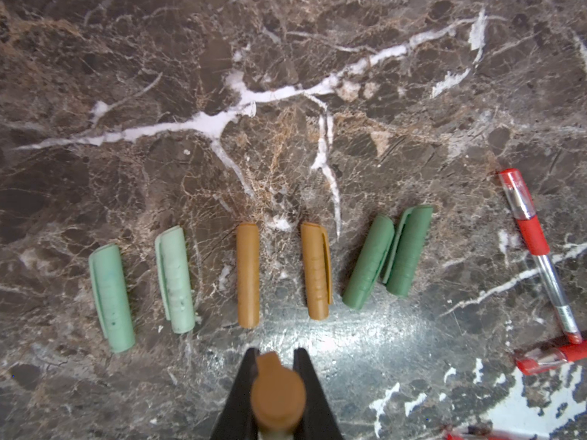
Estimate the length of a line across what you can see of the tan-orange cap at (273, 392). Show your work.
Actual size: about 1.3 cm
Edge pixels: (250, 392), (306, 393)
Size in pixels = sqrt((306 - 250)^2 + (393 - 392)^2) = 56 px
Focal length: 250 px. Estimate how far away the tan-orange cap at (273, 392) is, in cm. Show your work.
Distance = focal length * actual size / size in pixels = 250 * 1.3 / 56 = 5.8 cm
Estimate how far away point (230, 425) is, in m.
0.060
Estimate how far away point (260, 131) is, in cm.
14.9
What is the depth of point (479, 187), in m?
0.174
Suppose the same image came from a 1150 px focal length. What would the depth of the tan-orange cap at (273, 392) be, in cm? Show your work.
Distance = focal length * actual size / size in pixels = 1150 * 1.3 / 56 = 26.7 cm
